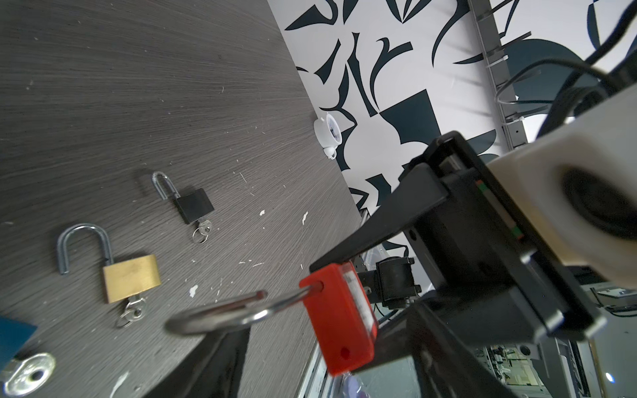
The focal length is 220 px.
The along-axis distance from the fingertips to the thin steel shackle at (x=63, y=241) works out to 6.9 centimeters.
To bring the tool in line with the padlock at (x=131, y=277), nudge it left.
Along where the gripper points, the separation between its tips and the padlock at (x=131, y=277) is 7.2 centimeters.
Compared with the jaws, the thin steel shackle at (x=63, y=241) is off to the left.
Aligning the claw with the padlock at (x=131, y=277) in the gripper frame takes 15.7 centimeters to the left and 5.2 centimeters down.
